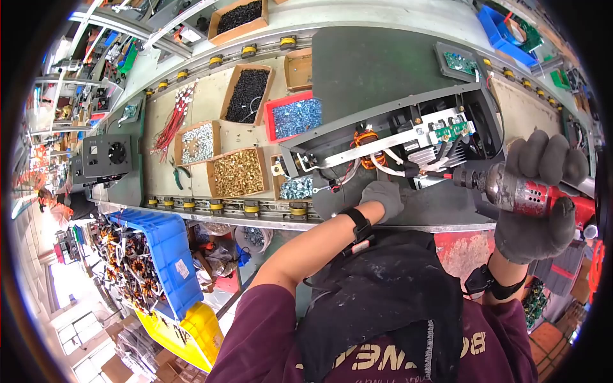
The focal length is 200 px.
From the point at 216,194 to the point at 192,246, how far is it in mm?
729

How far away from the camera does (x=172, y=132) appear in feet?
2.260

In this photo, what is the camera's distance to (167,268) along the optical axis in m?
0.535

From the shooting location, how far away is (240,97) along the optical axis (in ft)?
1.952

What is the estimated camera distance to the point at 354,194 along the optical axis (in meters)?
0.510

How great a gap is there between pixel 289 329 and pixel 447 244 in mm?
558

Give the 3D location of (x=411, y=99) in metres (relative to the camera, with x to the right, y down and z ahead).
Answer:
(0.162, -0.157, 0.262)

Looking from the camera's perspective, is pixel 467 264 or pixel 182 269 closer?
pixel 467 264

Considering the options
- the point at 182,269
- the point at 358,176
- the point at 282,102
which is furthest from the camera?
the point at 182,269

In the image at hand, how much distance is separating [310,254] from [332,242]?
0.042 m

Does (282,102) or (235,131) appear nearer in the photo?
(282,102)

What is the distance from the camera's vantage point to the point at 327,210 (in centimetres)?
53.2

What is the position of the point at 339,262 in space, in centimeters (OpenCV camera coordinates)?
(5.4, 13.1, 36.8)

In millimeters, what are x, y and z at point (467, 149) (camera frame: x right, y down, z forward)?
(365, -109, 346)

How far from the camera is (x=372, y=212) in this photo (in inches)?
13.22

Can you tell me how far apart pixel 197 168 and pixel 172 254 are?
1.168 feet

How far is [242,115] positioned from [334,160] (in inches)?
17.27

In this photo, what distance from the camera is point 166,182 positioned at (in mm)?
763

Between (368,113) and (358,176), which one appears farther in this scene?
(358,176)

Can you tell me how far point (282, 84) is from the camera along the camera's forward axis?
1.892 ft

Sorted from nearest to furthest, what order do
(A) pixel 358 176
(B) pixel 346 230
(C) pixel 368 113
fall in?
(C) pixel 368 113 < (B) pixel 346 230 < (A) pixel 358 176

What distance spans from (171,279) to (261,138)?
2.029 feet

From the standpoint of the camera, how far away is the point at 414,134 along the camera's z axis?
0.310 m
